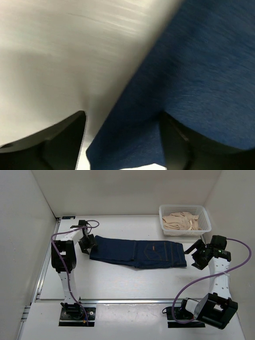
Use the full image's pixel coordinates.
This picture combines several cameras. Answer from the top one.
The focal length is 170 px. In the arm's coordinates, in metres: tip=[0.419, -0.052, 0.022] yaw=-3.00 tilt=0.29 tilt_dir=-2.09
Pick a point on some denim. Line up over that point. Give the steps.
Denim: pixel (209, 68)
Spot straight below the gripper: (121, 115)
Gap right in the picture ~ 0.067 m
Gap up in the picture ~ 0.043 m
Picture right, in the arm's axes = (cos(yaw), sin(yaw)) = (cos(-3.00), sin(-3.00)) = (-0.990, -0.141)
Picture up, in the arm's axes = (-sin(yaw), cos(yaw)) = (0.141, -0.990)
Move = gap right * picture right + gap up * picture up = 0.067 * (-0.990, -0.141) + 0.043 * (0.141, -0.990) = (-0.060, -0.052) m
Goal = tip + move = (0.419, -0.052) + (-0.060, -0.052) = (0.359, -0.104) m
Length of the move = sqrt((-0.060)**2 + (-0.052)**2) = 0.079 m
Lined up before moving (within 0.02 m)? 0.079 >= 0.02, so no
